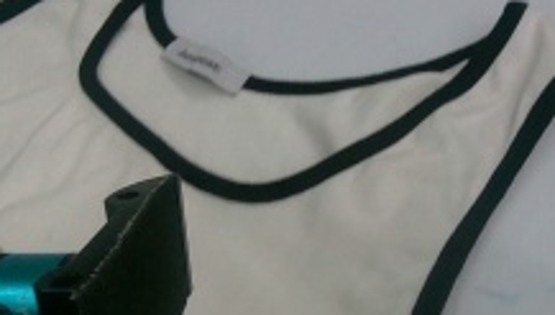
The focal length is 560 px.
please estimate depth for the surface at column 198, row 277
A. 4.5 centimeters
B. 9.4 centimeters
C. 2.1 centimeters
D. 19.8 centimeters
D
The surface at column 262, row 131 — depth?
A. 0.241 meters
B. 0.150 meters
A
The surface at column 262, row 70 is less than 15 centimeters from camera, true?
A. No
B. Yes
A
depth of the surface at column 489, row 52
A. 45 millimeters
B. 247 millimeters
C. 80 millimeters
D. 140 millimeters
B
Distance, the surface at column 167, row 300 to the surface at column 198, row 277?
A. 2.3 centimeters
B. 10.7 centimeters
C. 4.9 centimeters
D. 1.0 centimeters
B
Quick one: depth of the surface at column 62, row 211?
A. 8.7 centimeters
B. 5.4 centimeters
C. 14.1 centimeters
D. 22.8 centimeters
D
